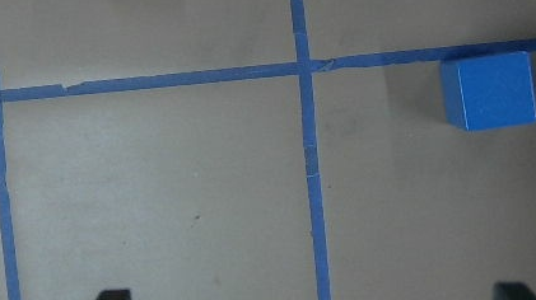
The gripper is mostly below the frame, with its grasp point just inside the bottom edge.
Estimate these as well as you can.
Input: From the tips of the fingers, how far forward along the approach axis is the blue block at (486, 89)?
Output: Approximately 24.8 centimeters.
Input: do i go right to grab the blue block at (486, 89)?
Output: yep
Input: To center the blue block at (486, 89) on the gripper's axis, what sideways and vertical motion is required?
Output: Right: 13.8 centimeters and up: 2.8 centimeters.
